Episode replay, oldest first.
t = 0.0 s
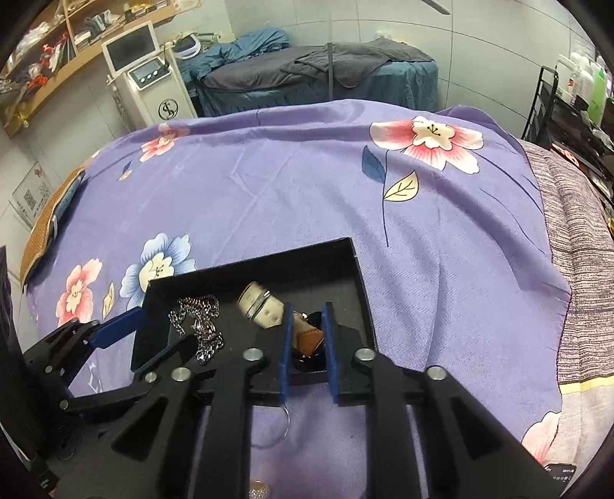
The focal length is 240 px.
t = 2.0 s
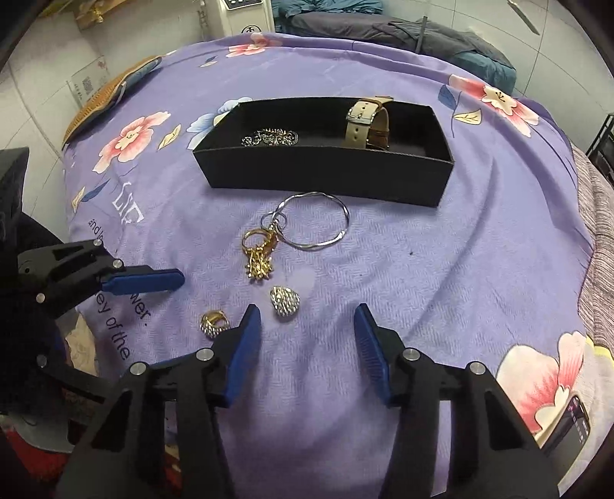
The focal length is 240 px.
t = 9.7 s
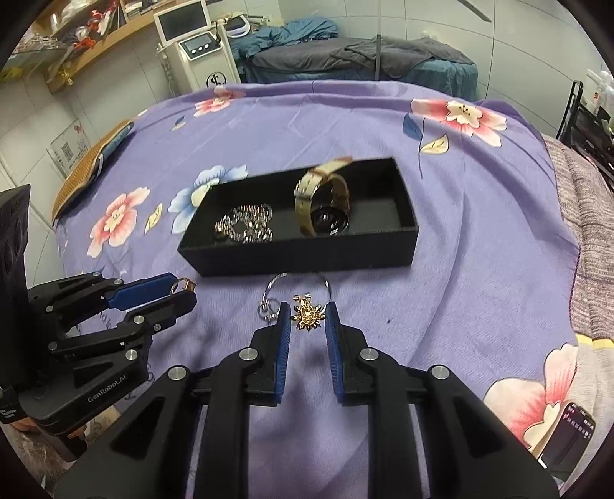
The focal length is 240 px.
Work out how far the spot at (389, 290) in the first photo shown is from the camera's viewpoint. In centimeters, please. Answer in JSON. {"result_cm": 17.6}
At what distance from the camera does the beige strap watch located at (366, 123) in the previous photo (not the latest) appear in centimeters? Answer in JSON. {"result_cm": 13.8}
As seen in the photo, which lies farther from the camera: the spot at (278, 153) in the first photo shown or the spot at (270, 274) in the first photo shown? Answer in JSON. {"result": "spot at (278, 153) in the first photo shown"}
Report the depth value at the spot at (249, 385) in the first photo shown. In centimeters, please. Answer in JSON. {"result_cm": 6.4}
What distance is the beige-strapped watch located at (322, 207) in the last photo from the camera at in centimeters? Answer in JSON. {"result_cm": 22.5}
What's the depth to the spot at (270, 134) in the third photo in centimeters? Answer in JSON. {"result_cm": 36.6}
